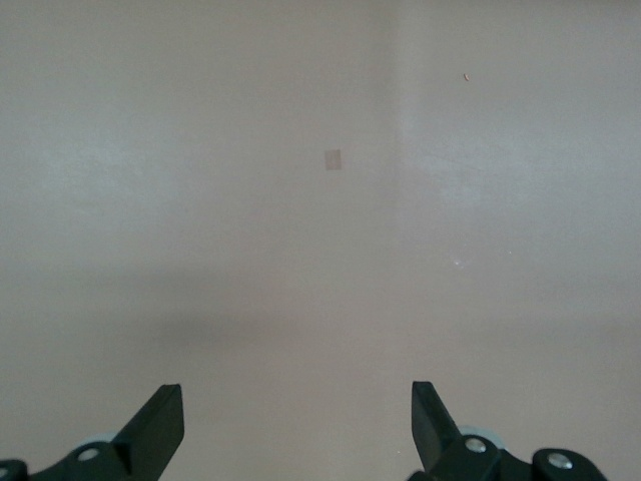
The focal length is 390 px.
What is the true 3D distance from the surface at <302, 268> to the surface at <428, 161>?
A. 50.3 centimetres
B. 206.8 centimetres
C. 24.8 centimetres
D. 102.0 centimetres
C
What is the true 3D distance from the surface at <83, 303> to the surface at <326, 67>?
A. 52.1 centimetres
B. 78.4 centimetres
A
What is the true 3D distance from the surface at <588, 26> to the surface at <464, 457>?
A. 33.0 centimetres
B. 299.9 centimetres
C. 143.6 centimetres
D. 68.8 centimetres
D
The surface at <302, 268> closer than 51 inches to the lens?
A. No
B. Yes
B
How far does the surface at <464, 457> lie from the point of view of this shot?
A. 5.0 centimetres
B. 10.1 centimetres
B
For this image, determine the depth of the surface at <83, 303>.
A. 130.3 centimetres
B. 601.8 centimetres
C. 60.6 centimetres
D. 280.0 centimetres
C
